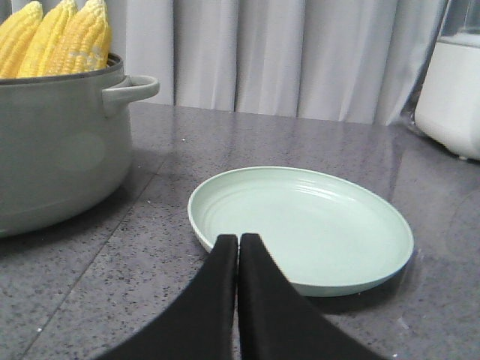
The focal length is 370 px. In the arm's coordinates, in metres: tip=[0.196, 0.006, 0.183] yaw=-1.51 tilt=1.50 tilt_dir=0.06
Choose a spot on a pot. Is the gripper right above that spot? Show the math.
Pot: pixel (52, 150)
Spot straight below the gripper: below the picture
Error right in the picture ≈ -0.136 m
Error up in the picture ≈ 0.170 m
Picture right, in the arm's axes = (cos(yaw), sin(yaw)) = (cos(-1.51), sin(-1.51)) = (0.061, -0.998)
Picture up, in the arm's axes = (-sin(yaw), cos(yaw)) = (0.998, 0.061)
Move = error right × picture right + error up × picture up = -0.136 × (0.061, -0.998) + 0.170 × (0.998, 0.061) = (0.161, 0.146) m
Target = tip + move = (0.196, 0.006) + (0.161, 0.146) = (0.357, 0.152) m
Distance to move = √(0.161² + 0.146²) = 0.217 m
Lined up (within 0.02 m)? 0.217 ≥ 0.02, so no
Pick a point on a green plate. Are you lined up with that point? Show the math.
Green plate: pixel (300, 226)
Spot straight below the gripper: below the picture
Error right in the picture ≈ 0.072 m
Error up in the picture ≈ 0.202 m
Picture right, in the arm's axes = (cos(yaw), sin(yaw)) = (cos(-1.51), sin(-1.51)) = (0.061, -0.998)
Picture up, in the arm's axes = (-sin(yaw), cos(yaw)) = (0.998, 0.061)
Move = error right × picture right + error up × picture up = 0.072 × (0.061, -0.998) + 0.202 × (0.998, 0.061) = (0.206, -0.060) m
Target = tip + move = (0.196, 0.006) + (0.206, -0.060) = (0.402, -0.054) m
Distance to move = √(0.206² + (-0.060)²) = 0.215 m
Lined up (within 0.02 m)? 0.215 ≥ 0.02, so no
